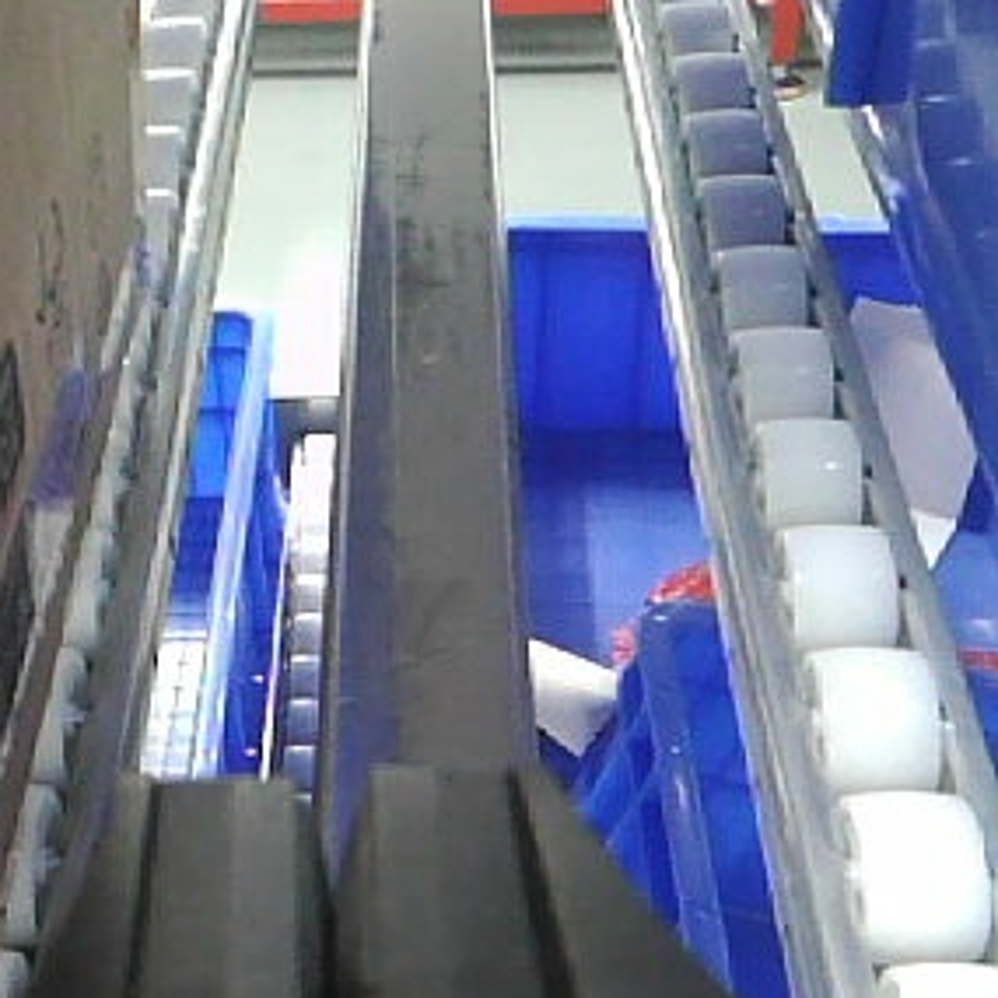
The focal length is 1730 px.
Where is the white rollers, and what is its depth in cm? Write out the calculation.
Position in the image: (838, 691)
Opposite edges: (815, 725), (941, 715)
Apparent size = √((941 - 815)² + (725 - 715)²) = 126 px
Real size ≈ 2.3 cm
Depth = focal length · real size / apparent size = 1730 · 2.3 / 126 = 31.6 cm
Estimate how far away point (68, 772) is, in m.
0.34
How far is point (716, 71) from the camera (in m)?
0.53
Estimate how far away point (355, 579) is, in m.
0.34
